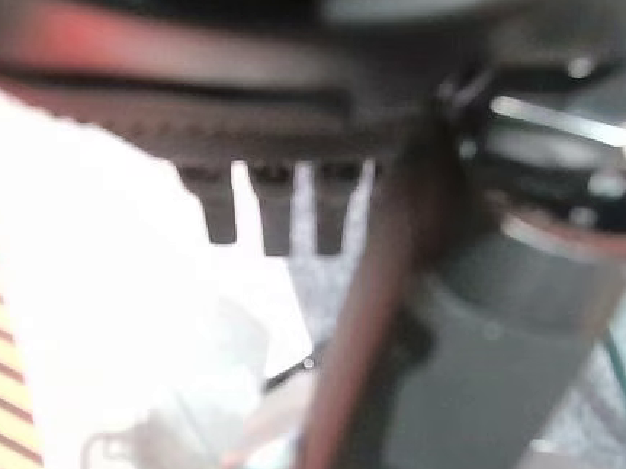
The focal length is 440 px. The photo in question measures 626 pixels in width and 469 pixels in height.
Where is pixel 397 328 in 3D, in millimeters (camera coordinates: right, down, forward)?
(14, 15, 69)

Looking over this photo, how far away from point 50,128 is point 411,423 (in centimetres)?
75.1

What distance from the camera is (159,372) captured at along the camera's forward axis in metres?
0.583

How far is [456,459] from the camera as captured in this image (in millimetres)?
79

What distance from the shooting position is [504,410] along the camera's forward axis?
0.068 metres

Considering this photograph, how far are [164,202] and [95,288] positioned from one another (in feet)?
0.514

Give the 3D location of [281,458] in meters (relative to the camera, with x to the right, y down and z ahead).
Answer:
(-0.015, 0.103, 0.191)

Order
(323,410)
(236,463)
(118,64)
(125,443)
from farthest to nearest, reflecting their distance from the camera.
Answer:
(125,443)
(236,463)
(323,410)
(118,64)

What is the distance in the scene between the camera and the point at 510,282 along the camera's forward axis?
57 mm

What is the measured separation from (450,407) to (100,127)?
0.226ft

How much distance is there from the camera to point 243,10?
4.3 centimetres

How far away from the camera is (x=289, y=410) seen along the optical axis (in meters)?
0.237

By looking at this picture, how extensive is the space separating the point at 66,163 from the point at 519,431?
2.389 ft

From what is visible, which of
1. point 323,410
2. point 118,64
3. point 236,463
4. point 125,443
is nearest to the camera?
point 118,64

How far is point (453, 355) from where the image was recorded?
6.6 centimetres

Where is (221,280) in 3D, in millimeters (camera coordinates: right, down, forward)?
(-131, 66, 619)

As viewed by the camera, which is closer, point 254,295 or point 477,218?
point 477,218

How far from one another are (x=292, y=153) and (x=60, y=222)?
67.5 cm

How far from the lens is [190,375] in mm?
583

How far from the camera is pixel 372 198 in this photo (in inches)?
3.21

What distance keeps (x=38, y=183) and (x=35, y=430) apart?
349 mm

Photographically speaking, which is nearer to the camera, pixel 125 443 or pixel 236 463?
pixel 236 463

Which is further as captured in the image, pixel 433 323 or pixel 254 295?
pixel 254 295
